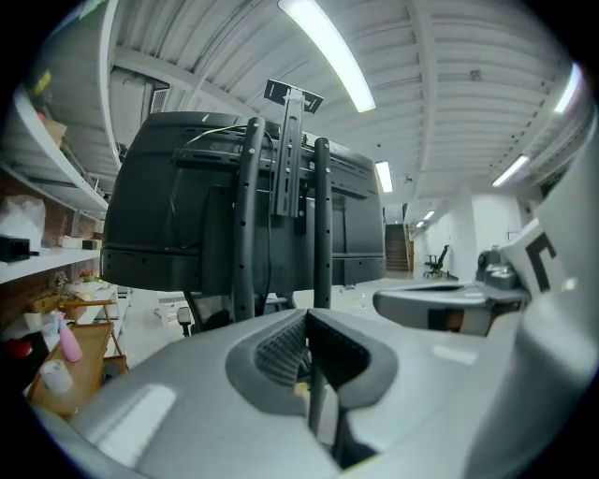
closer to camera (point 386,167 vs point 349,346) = point 349,346
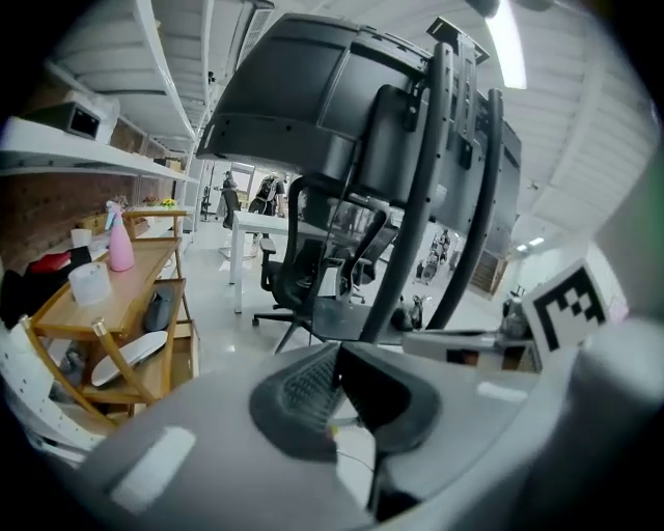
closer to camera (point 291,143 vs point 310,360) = point 310,360
